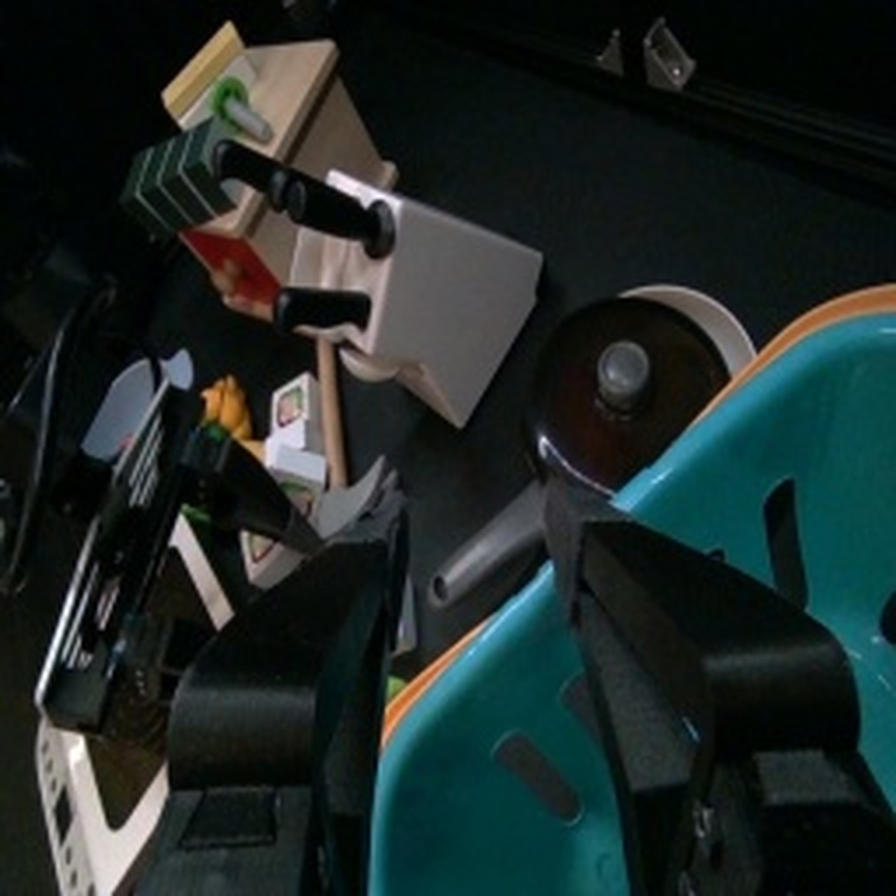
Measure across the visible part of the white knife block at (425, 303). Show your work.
Physical size ≈ 15.6 cm
Edges: (299, 240), (508, 345)
Size in pixels = √((508 - 299)² + (345 - 240)²) = 234 px
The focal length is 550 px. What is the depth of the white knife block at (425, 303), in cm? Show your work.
Depth = focal length × physical size / size in pixels = 550 × 15.6 / 234 = 36.7 cm
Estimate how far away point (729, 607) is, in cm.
8.2
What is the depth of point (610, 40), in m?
0.456
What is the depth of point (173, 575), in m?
0.438
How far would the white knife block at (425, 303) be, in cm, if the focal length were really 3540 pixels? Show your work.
Depth = focal length × physical size / size in pixels = 3540 × 15.6 / 234 = 236.0 cm
